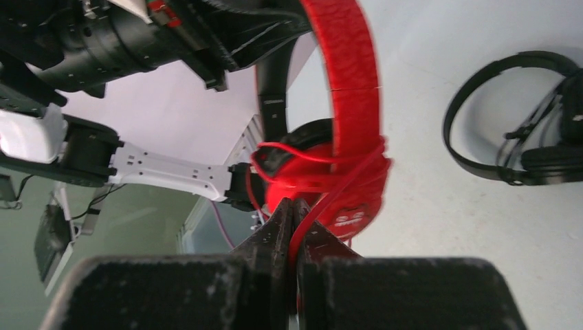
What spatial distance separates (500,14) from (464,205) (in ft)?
0.877

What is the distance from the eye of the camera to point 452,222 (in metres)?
0.381

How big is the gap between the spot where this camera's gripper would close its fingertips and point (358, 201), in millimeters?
47

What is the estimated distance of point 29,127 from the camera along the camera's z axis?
0.309m

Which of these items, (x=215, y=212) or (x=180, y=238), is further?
(x=180, y=238)

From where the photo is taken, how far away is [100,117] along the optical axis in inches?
28.49

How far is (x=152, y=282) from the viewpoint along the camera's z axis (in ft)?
0.106

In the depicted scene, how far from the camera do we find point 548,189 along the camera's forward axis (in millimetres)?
315

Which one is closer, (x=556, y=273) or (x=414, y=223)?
(x=556, y=273)

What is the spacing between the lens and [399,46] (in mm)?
523

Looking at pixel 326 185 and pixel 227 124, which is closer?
pixel 326 185

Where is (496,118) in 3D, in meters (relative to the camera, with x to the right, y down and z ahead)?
(0.257, -0.059, 0.371)

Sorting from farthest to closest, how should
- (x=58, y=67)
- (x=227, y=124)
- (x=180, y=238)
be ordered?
1. (x=180, y=238)
2. (x=227, y=124)
3. (x=58, y=67)

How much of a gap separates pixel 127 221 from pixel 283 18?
2.192 metres

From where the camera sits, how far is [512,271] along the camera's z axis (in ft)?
1.053

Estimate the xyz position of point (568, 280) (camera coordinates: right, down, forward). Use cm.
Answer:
(26.8, 11.2, 28.6)

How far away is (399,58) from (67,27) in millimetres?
474

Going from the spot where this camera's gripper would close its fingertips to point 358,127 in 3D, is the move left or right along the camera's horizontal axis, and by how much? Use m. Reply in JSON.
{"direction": "right", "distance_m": 0.034}

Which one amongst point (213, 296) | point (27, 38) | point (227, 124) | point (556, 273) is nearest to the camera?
point (213, 296)

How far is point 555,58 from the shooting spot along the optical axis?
321mm

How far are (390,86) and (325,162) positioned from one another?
408 mm

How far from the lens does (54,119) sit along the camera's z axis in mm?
329

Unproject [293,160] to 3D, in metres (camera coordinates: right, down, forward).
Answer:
(0.000, -0.003, 0.175)

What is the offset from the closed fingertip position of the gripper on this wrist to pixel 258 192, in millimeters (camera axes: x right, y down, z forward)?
(-70, 35, 439)

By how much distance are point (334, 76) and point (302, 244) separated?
3.67 inches

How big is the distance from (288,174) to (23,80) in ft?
0.684

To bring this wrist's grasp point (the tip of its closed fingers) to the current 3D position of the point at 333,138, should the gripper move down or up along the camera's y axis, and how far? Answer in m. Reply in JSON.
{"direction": "up", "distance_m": 0.032}
